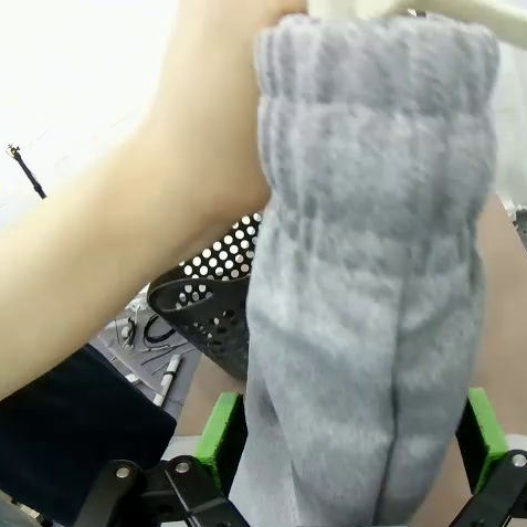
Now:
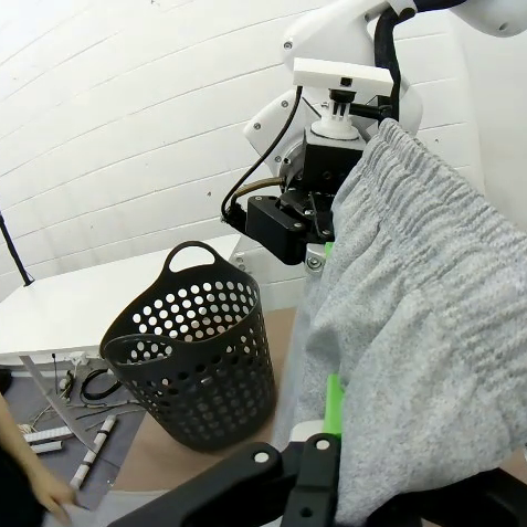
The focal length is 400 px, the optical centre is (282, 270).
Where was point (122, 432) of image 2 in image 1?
[186, 370]
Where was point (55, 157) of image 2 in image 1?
[82, 115]
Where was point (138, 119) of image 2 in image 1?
[159, 63]
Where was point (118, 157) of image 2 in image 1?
[145, 103]
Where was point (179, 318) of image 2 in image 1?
[223, 255]
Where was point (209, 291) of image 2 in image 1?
[249, 223]
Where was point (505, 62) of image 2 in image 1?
out of view
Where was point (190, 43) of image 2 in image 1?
out of view
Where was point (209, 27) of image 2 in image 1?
out of view
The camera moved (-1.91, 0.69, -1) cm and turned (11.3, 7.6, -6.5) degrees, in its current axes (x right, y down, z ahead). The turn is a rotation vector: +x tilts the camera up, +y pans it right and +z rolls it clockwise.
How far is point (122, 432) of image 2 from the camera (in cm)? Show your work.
Match in image 1: (186, 370)
Lens distortion: too large to triangulate
Depth by eye ≈ 188.6 cm
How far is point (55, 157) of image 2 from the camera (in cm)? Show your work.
Match in image 1: (82, 115)
Lens distortion: too large to triangulate
Depth by eye ≈ 178.0 cm
